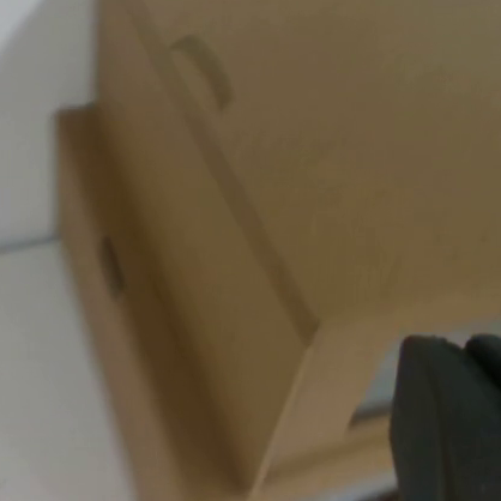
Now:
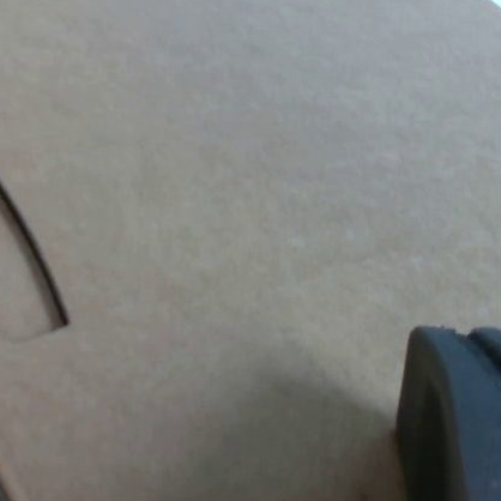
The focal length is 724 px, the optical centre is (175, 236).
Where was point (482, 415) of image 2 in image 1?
on the gripper
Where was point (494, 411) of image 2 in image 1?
on the gripper
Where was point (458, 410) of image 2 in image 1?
on the gripper
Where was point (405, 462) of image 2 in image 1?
on the gripper
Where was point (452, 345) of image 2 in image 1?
on the gripper
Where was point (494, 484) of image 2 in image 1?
on the gripper
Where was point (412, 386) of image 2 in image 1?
on the gripper
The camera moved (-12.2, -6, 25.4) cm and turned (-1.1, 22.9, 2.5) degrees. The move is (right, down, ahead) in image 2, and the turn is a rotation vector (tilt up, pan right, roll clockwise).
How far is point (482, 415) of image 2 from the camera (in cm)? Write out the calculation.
In image 1: it moves with the camera, so can't triangulate
Depth: about 8.4 cm
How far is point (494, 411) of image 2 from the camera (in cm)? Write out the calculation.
In image 1: it moves with the camera, so can't triangulate
Depth: about 8.5 cm
